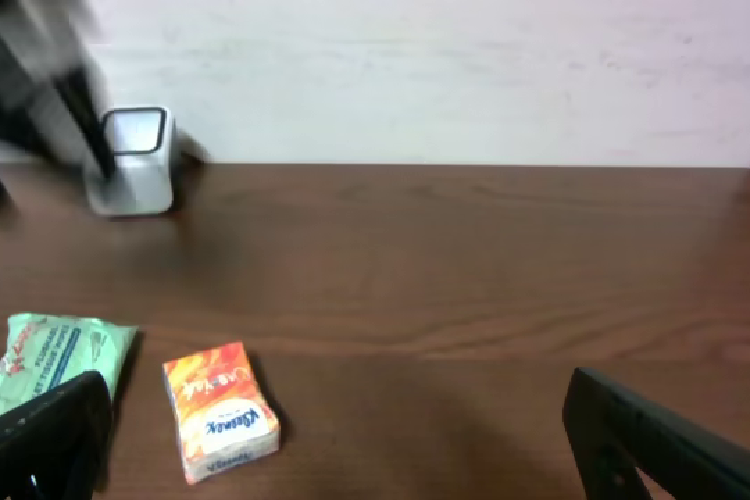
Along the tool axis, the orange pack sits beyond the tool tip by 115 mm.
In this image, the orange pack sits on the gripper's left.
